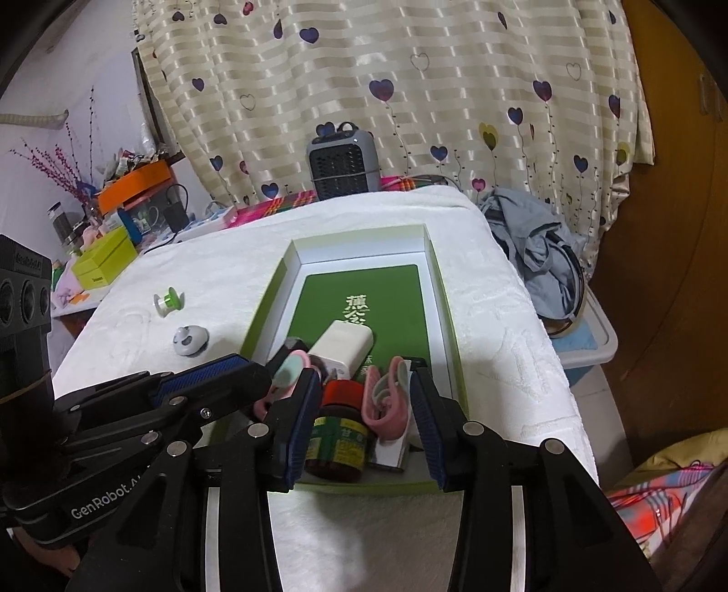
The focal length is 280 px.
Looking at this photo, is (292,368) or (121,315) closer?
(292,368)

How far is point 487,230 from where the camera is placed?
1.054ft

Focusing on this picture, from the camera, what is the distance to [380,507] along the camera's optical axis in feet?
0.41

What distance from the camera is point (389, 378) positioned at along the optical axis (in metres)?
0.16

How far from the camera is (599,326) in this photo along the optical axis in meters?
0.53

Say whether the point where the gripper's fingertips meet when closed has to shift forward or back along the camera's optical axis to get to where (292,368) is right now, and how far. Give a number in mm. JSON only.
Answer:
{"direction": "forward", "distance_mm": 27}

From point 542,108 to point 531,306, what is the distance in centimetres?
71.4

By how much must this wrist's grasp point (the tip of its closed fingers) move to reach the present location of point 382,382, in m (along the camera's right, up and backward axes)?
(0.011, -0.009, -0.032)

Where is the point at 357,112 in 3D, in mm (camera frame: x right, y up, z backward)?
(-11, 480, -578)

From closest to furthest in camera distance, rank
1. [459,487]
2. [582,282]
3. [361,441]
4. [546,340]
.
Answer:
1. [459,487]
2. [361,441]
3. [546,340]
4. [582,282]

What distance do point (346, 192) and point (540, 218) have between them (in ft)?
1.19

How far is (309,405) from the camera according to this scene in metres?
0.10

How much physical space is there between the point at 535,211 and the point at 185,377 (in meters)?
0.59

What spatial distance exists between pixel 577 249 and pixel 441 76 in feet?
1.67

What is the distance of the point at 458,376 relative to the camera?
5.80 inches

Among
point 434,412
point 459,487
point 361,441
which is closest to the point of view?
point 459,487

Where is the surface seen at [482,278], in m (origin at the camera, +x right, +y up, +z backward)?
(0.114, 0.026, -0.250)

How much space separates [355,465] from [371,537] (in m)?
0.05

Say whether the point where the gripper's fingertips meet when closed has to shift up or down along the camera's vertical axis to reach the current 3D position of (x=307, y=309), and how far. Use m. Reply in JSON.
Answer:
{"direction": "up", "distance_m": 0.032}

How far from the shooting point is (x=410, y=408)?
0.15 metres

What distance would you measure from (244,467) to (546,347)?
0.679ft

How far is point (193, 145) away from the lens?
610 mm

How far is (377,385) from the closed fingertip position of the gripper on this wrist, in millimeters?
33

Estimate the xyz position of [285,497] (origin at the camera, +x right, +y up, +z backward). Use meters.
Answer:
(-0.047, -0.117, -0.136)

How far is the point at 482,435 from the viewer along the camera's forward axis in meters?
0.07

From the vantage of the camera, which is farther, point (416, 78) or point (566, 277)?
point (416, 78)
